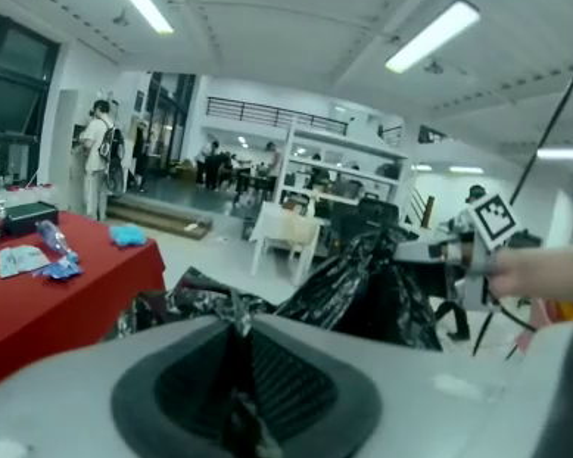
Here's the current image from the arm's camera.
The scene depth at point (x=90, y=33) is 1.66m.
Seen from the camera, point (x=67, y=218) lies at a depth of 0.72m.
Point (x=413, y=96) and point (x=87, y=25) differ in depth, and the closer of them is point (x=87, y=25).
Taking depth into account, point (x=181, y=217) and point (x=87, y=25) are 3.37m apart.
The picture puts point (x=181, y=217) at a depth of 3.32m.
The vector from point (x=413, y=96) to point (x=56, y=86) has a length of 5.55m.
